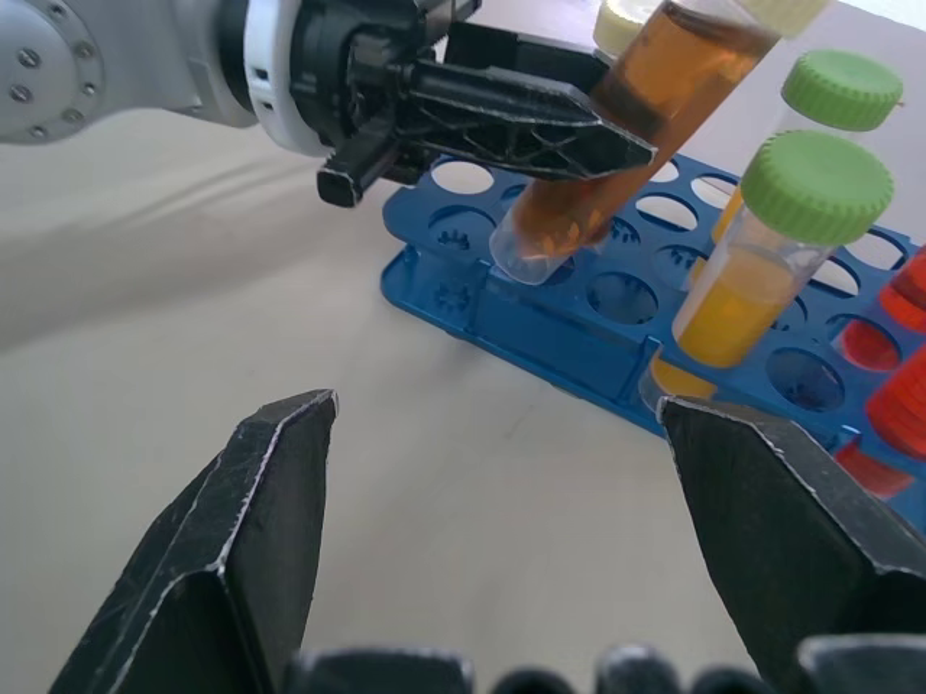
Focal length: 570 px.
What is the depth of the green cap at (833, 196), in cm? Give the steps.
Actual size ≈ 3.3 cm
Edge pixels: (756, 158), (876, 218)
Size in pixels = sqrt((876 - 756)^2 + (218 - 158)^2) = 134 px
Depth = focal length * actual size / size in pixels = 570 * 3.3 / 134 = 14.0 cm
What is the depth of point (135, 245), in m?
0.270
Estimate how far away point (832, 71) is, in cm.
18.6
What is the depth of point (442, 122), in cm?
16.5
